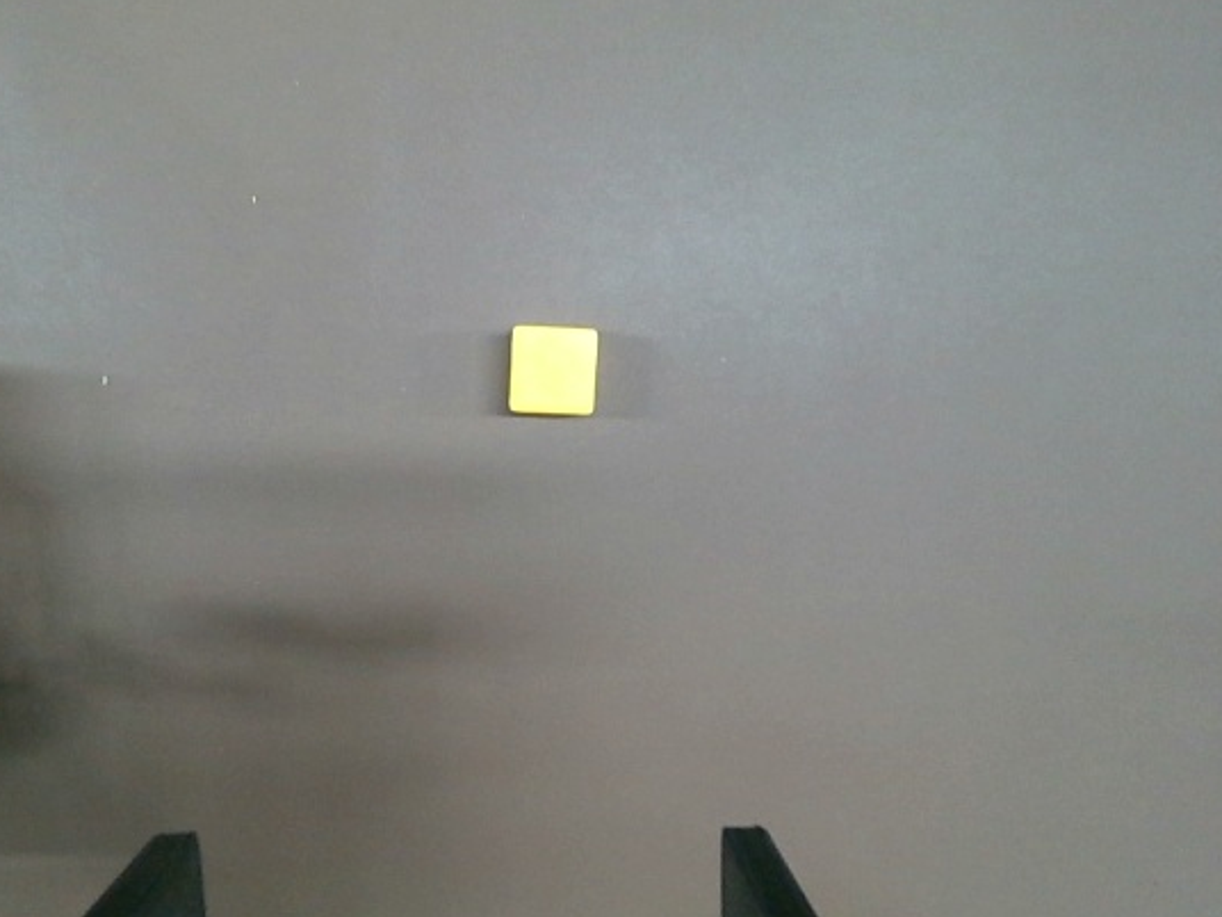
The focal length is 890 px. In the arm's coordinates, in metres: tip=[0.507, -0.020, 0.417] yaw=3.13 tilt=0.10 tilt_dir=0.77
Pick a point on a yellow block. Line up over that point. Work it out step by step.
Yellow block: pixel (552, 359)
Spot straight below the gripper: (543, 495)
Offset right in the image ≈ 0.008 m
Offset up in the image ≈ 0.087 m
Image right, in the arm's axes = (cos(yaw), sin(yaw)) = (cos(3.13), sin(3.13)) = (-1.000, 0.012)
Image up, in the arm's axes = (-sin(yaw), cos(yaw)) = (-0.012, -1.000)
Move = offset right * image right + offset up * image up = 0.008 * (-1.000, 0.012) + 0.087 * (-0.012, -1.000) = (-0.009, -0.087) m
New position = tip + move = (0.507, -0.020) + (-0.009, -0.087) = (0.498, -0.107) m
Length of the move = sqrt((-0.009)^2 + (-0.087)^2) = 0.087 m
Lined up before the move (within 0.02 m)? 0.087 >= 0.02, so no
